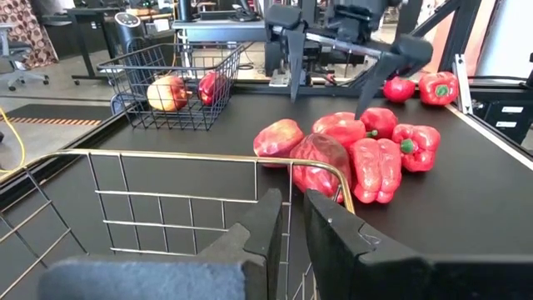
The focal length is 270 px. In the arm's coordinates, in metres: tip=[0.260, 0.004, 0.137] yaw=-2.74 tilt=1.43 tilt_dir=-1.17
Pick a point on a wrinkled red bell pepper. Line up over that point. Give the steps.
Wrinkled red bell pepper: at (417, 138)
Where the gripper would land: below the picture
Error right in the picture ≈ 0.194 m
Error up in the picture ≈ 0.250 m
Picture right, in the arm's axes = (cos(yaw), sin(yaw)) = (cos(-2.74), sin(-2.74)) = (-0.920, -0.391)
Picture up, in the arm's axes = (-sin(yaw), cos(yaw)) = (0.391, -0.920)
Move = error right × picture right + error up × picture up = 0.194 × (-0.920, -0.391) + 0.250 × (0.391, -0.920) = (-0.081, -0.306) m
Goal = tip + move = (0.260, 0.004) + (-0.081, -0.306) = (0.179, -0.302) m
Distance to move = √((-0.081)² + (-0.306)²) = 0.317 m
Lined up already (within 0.02 m)? 0.317 ≥ 0.02, so no
